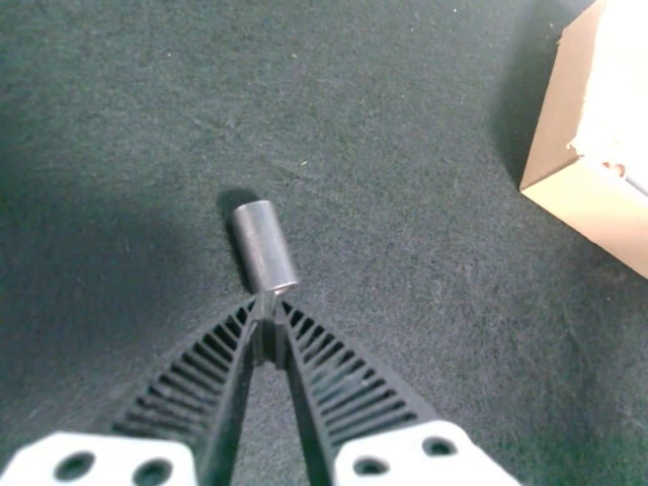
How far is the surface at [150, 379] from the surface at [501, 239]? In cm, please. 17.6 cm
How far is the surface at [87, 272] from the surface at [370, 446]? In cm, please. 11.3 cm
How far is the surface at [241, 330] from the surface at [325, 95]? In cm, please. 13.2 cm
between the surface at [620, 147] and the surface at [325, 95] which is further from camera The surface at [620, 147]
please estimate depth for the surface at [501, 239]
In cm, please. 21.6 cm
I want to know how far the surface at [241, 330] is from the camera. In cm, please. 11.0 cm
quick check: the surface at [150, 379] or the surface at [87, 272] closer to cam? The surface at [150, 379]
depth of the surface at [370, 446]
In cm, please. 7.4 cm
